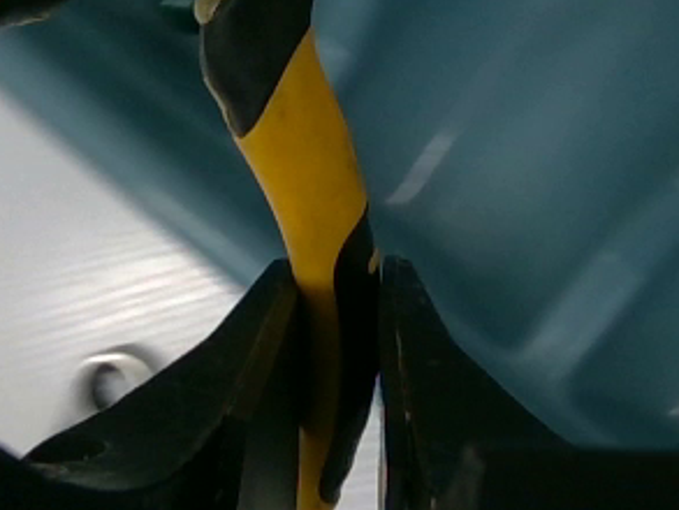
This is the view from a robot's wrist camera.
Prompt: closer to camera: the surface at (302,172) or the surface at (615,325)?
Response: the surface at (302,172)

Prompt: Measure how far the surface at (290,314) and the surface at (575,270) are from each other.
Response: 0.212m

Prompt: I want to know how far the surface at (501,161) is from the camera.
Response: 0.332m

Prompt: Depth reading at the surface at (290,314)?
Response: 0.120m

Prompt: Need the farther of the surface at (575,270) and the surface at (207,381) from the camera.
Response: the surface at (575,270)

Prompt: Camera distance of the surface at (443,256)?
Response: 0.337m

Prompt: Distance from the surface at (501,161) to the surface at (615,325)?
Response: 0.075m

